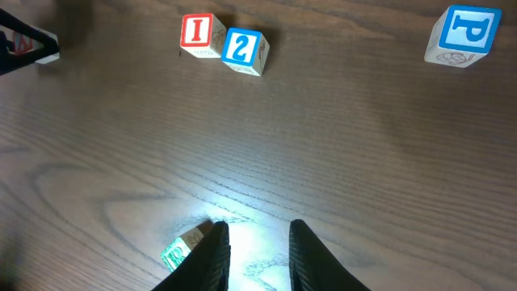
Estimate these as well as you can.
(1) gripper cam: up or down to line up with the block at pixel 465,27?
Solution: up
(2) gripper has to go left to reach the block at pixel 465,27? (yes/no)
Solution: No.
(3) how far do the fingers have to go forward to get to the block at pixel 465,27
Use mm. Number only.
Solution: 116
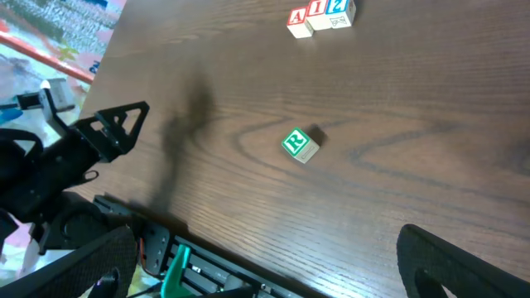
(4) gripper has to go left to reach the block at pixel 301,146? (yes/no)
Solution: No.
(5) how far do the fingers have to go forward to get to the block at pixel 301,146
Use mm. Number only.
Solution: 226
